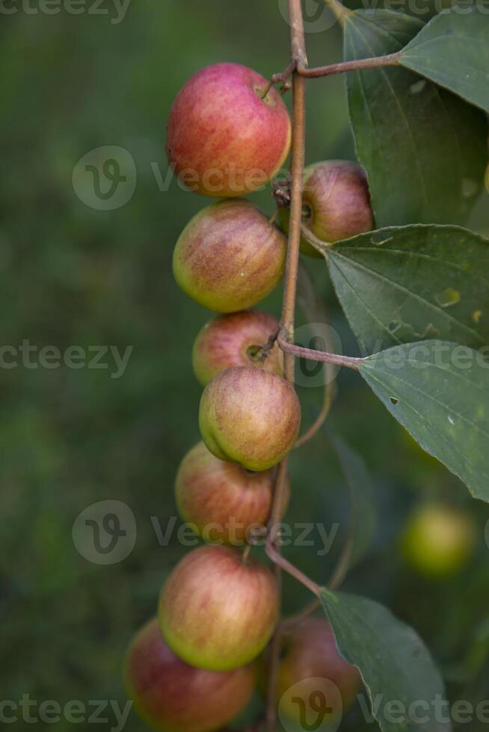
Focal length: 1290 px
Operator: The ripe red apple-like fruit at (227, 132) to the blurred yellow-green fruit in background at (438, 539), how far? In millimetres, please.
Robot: ~232 millimetres
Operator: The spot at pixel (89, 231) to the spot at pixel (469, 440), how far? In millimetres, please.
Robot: ~377 millimetres
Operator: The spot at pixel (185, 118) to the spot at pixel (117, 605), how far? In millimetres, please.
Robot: ~252 millimetres
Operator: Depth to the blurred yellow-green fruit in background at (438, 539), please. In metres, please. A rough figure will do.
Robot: ~0.48 metres
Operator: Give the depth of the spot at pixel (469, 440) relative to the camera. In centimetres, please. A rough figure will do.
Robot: ~29 centimetres
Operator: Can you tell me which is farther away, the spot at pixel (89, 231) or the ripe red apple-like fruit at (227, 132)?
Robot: the spot at pixel (89, 231)
